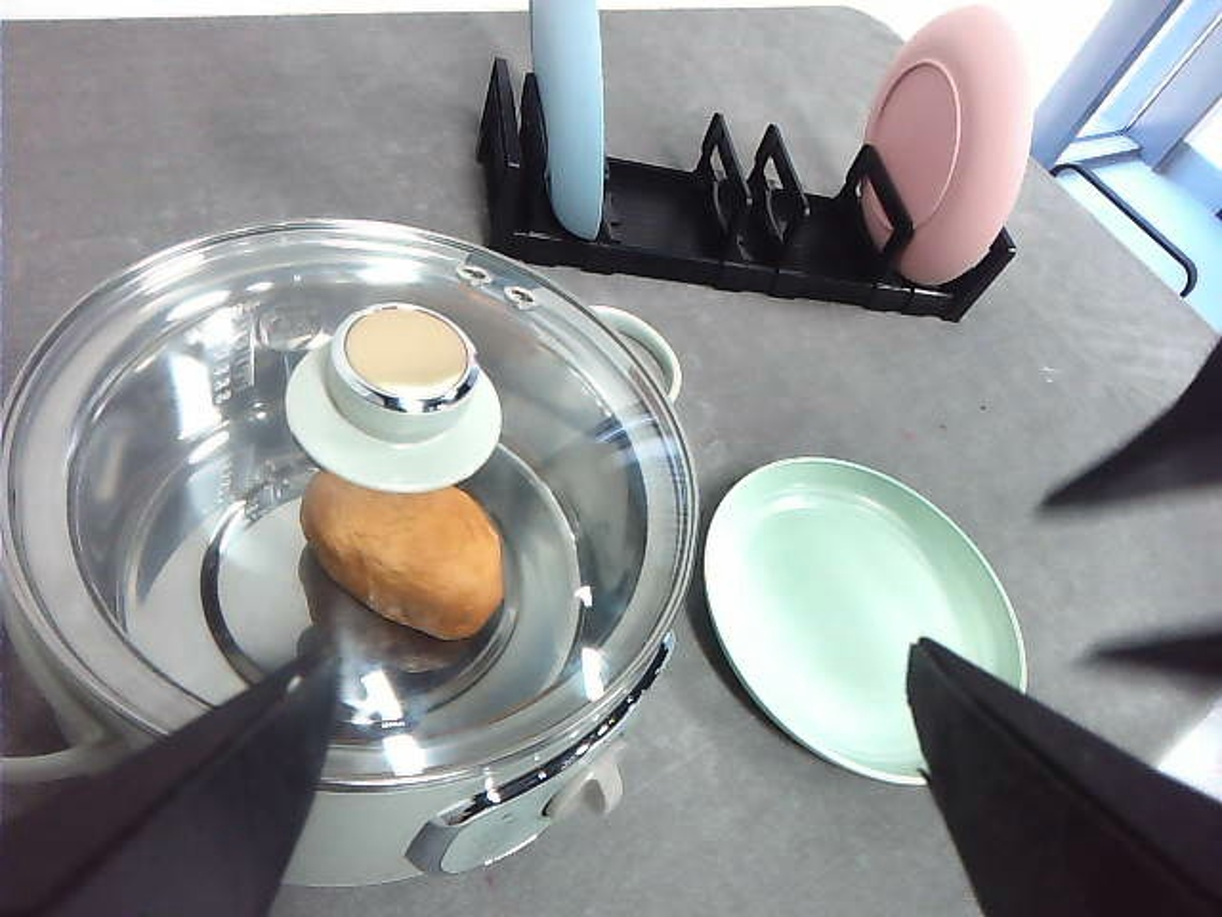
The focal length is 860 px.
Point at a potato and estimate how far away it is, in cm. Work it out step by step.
Location: (413, 554)
Endpoints: (311, 546), (501, 569)
Size in the image = sqrt((501 - 311)^2 + (569 - 546)^2) = 191 px
Actual size: about 7.7 cm
Distance = focal length * actual size / size in the image = 860 * 7.7 / 191 = 34.7 cm
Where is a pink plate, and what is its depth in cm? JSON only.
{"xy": [948, 128], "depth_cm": 63.1}
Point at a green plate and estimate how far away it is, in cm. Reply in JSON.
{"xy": [833, 564], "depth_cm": 54.9}
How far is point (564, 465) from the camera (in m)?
0.43
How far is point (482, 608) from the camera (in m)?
0.36
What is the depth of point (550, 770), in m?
0.29
